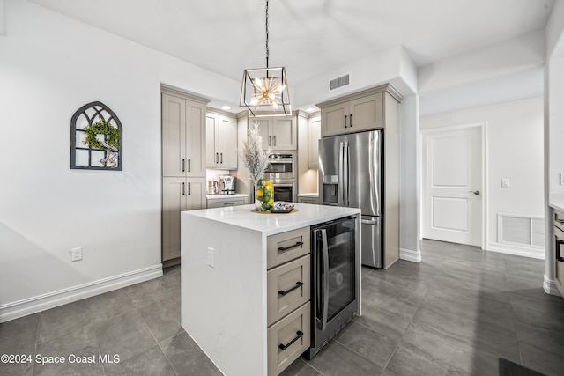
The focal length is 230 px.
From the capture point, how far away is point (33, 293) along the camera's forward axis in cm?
210

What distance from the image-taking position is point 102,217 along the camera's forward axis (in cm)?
248

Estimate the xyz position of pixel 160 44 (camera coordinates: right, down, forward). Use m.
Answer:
(-1.44, -1.70, 2.78)

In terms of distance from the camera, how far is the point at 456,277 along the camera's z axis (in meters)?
2.78

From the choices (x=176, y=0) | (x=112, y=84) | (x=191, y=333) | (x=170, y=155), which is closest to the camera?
(x=191, y=333)

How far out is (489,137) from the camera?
12.6ft

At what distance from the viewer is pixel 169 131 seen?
3156 millimetres

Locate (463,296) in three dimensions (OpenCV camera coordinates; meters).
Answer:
(1.82, 1.08, 2.34)

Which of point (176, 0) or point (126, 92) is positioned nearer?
point (176, 0)

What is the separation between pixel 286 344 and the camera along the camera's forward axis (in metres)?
1.34

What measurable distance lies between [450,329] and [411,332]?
1.06 feet

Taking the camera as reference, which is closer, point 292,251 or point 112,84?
point 292,251

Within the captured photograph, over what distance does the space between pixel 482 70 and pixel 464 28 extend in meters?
0.65

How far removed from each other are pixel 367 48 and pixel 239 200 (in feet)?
9.34

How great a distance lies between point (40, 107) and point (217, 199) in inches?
84.4

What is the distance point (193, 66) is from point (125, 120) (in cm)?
123

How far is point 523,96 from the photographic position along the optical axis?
344 cm

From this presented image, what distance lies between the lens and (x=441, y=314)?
79.6 inches

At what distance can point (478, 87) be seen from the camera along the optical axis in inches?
122

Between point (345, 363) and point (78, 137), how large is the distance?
3016mm

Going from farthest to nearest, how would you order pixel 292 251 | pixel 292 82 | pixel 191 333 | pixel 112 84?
pixel 292 82, pixel 112 84, pixel 191 333, pixel 292 251

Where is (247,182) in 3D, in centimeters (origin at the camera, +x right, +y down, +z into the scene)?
(-64, -10, 429)
